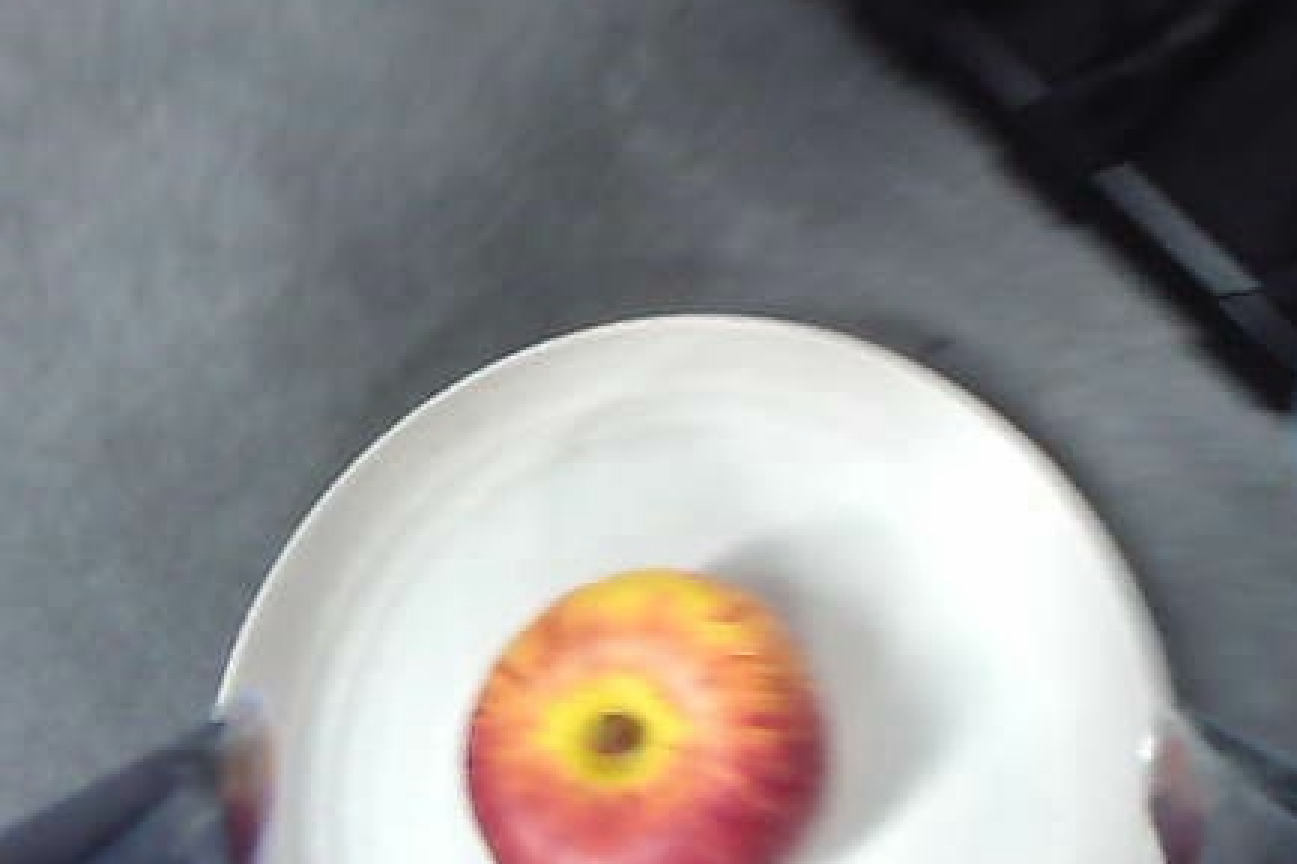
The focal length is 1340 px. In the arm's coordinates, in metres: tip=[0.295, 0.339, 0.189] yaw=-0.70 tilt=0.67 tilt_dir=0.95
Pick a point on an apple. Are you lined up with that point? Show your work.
Apple: pixel (644, 748)
Spot straight below the gripper: (746, 807)
Gap right in the image ≈ -0.018 m
Gap up in the image ≈ 0.010 m
Image right, in the arm's axes = (cos(yaw), sin(yaw)) = (cos(-0.70), sin(-0.70)) = (0.765, -0.644)
Image up, in the arm's axes = (-sin(yaw), cos(yaw)) = (0.644, 0.765)
Move = gap right × image right + gap up × image up = -0.018 × (0.765, -0.644) + 0.010 × (0.644, 0.765) = (-0.007, 0.019) m
New position = tip + move = (0.295, 0.339) + (-0.007, 0.019) = (0.288, 0.358) m
Length of the move = √((-0.007)² + 0.019²) = 0.02025 m
Lined up (within 0.02 m)? 0.02025 ≥ 0.02, so no
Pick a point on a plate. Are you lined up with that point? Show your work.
Plate: pixel (933, 545)
Spot straight below the gripper: (746, 807)
Gap right in the image ≈ 0.041 m
Gap up in the image ≈ 0.060 m
Image right, in the arm's axes = (cos(yaw), sin(yaw)) = (cos(-0.70), sin(-0.70)) = (0.765, -0.644)
Image up, in the arm's axes = (-sin(yaw), cos(yaw)) = (0.644, 0.765)
Move = gap right × image right + gap up × image up = 0.041 × (0.765, -0.644) + 0.060 × (0.644, 0.765) = (0.070, 0.019) m
New position = tip + move = (0.295, 0.339) + (0.070, 0.019) = (0.365, 0.358) m
Length of the move = √(0.070² + 0.019²) = 0.073 m
Lined up (within 0.02 m)? 0.073 ≥ 0.02, so no
